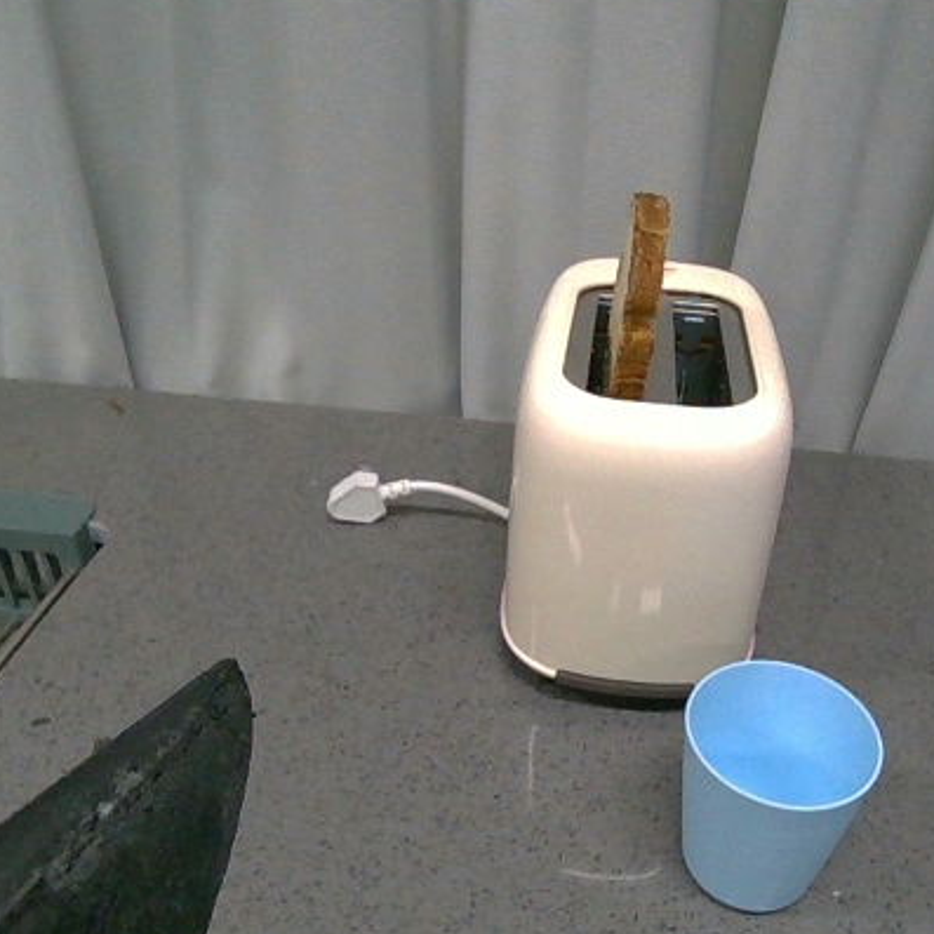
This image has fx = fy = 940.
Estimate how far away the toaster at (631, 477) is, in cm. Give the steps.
Actual size ≈ 12.3 cm
Edge pixels: (514, 467), (781, 491)
Apparent size = √((781 - 514)² + (491 - 467)²) = 268 px
Distance = focal length × actual size / apparent size = 940 × 12.3 / 268 = 43.1 cm
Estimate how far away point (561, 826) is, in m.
0.42
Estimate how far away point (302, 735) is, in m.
0.46
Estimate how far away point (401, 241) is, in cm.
67.5
